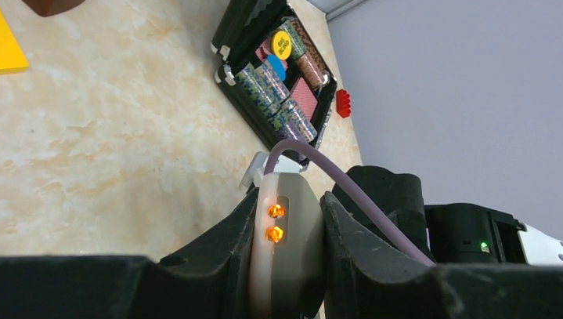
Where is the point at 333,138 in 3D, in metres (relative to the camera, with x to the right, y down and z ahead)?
(0.116, -0.047, 0.747)

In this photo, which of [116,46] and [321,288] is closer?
[321,288]

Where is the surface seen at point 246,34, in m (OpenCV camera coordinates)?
(-0.053, -0.190, 0.511)

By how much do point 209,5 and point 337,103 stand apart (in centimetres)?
38.7

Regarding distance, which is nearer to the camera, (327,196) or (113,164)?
(327,196)

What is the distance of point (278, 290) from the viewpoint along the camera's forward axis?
0.293 feet

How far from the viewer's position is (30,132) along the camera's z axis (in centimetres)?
29.3

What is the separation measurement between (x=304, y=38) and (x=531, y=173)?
0.541 m

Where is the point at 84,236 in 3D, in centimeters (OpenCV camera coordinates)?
(-17.5, 6.8, 30.4)

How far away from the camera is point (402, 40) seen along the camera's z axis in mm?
849

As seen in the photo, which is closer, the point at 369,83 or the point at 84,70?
the point at 84,70

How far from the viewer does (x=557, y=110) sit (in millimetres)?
650

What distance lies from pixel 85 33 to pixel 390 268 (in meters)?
0.398

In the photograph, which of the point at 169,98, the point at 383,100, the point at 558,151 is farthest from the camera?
the point at 383,100

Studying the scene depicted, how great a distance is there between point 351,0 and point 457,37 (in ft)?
1.003

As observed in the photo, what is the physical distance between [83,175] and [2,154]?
6.2 centimetres

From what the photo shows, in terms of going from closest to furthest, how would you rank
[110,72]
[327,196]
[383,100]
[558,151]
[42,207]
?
[327,196]
[42,207]
[110,72]
[558,151]
[383,100]

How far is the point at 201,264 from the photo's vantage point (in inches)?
2.86

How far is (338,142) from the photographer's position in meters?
0.762

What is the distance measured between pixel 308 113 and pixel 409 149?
331 mm

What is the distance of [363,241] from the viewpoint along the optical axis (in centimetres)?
8.9

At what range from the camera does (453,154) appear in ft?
2.522

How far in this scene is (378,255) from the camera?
7.9cm
